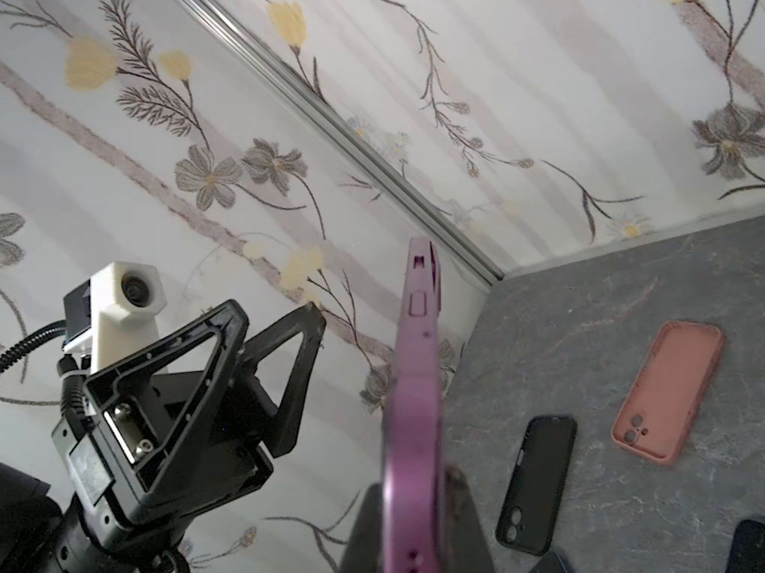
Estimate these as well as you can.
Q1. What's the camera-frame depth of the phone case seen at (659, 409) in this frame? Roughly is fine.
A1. ~54 centimeters

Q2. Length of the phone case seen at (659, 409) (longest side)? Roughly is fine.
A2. ~15 centimeters

